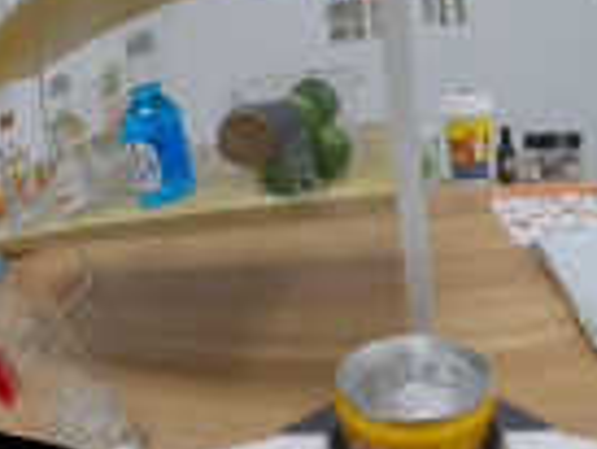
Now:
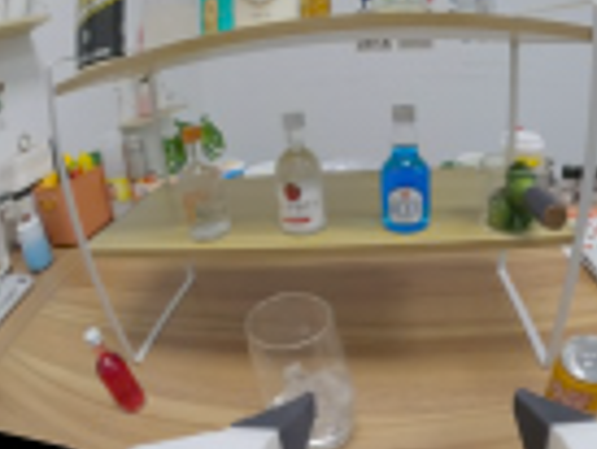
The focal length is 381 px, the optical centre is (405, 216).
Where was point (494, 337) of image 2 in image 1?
hidden
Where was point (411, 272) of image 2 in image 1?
[299, 271]
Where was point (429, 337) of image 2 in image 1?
[278, 359]
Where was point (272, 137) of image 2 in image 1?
hidden
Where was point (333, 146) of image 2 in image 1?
hidden
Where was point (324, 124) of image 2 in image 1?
hidden
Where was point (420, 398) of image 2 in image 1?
[230, 443]
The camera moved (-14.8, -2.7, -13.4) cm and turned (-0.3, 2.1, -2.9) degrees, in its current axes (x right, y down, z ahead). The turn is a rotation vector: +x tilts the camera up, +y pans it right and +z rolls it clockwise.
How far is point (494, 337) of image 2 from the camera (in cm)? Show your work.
In image 1: hidden, so can't triangulate
Depth by eye ≈ 41.2 cm
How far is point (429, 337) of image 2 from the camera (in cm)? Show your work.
In image 1: (278, 359)
Lens distortion: too large to triangulate
Depth by eye ≈ 41.9 cm
